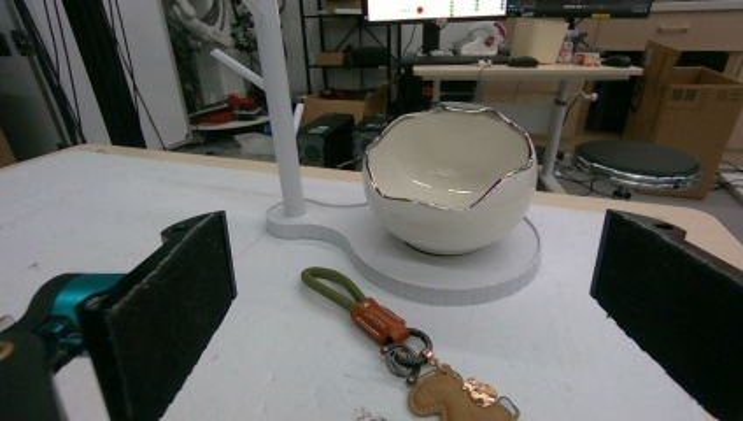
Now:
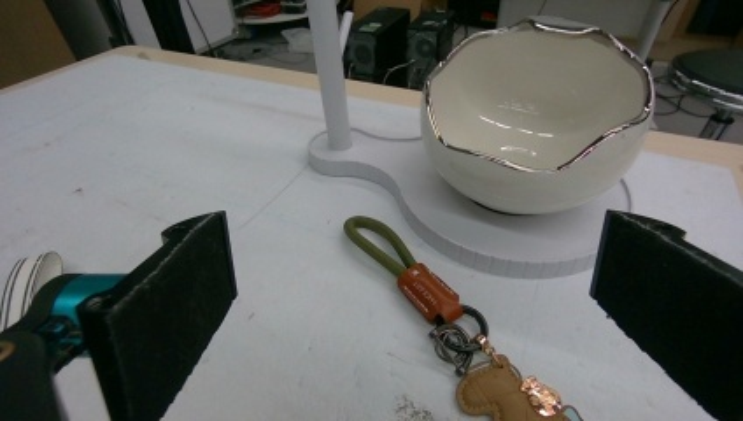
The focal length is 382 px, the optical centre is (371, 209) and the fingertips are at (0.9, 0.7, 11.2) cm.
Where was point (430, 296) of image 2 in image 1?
[380, 322]
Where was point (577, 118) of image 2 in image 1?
[486, 178]
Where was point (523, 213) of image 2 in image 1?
[453, 252]
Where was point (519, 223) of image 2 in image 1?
[451, 262]
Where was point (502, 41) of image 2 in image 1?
[423, 121]
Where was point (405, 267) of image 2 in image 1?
[357, 302]
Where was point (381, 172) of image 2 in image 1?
[333, 232]
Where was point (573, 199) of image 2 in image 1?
[489, 232]
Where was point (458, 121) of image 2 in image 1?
[395, 185]
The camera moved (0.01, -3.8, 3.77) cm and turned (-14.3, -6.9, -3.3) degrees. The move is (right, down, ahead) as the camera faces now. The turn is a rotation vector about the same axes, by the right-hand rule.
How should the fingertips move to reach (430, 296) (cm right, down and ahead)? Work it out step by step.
Same point in image 1: (380, 322)
Lens distortion: small
With the camera's turn undone = (380, 322) rotated by (14.3, 6.9, 3.3) degrees = (422, 226)
Disparity in y = 226 − 296 = -70 px
Pixels from centre = 226 − 209 = 17 px
Depth = (focal length × move down − pixels from centre × move ahead) ÷ disparity = (382 × (-3.8) − 17 × 3.77) ÷ (-70) = (-1451.6 − 64.09) ÷ (-70) = -1515.69 ÷ (-70) = 21.7 cm
Right of the camera = (x − centre x) × depth ÷ focal length = (430 − 371) × 21.7 ÷ 382 = 3.4 cm
Down from the camera = (y − centre y) × depth ÷ focal length = (296 − 209) × 21.7 ÷ 382 = 4.9 cm
From the fingertips = (right, down, depth) − fingertips = (3.4, 4.9, 21.7) − (0.9, 0.7, 11.2) = (2.5, 4.2, 10.5) cm
Between the fingers? no
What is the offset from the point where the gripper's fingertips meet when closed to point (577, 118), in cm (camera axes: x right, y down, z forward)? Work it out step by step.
Same point in image 1: (486, 178)
Lens distortion: small
With the camera's turn undone = (486, 178) rotated by (14.3, 6.9, 3.3) degrees = (551, 83)
Disparity in y = 83 − 118 = -35 px
Pixels from centre = 83 − 209 = -126 px
Depth = (focal length × move down − pixels from centre × move ahead) ÷ disparity = (382 × (-3.8) − (-126) × 3.77) ÷ (-35) = (-1451.6 − (-475.02)) ÷ (-35) = -976.58 ÷ (-35) = 27.9 cm
Right of the camera ≈ 15.2 cm
Down from the camera ≈ -6.7 cm
From the fingertips = (right, down, depth) − fingertips = (15.2, -6.7, 27.9) − (0.9, 0.7, 11.2) = (14.3, -7.4, 16.7) cm
Between the fingers? no
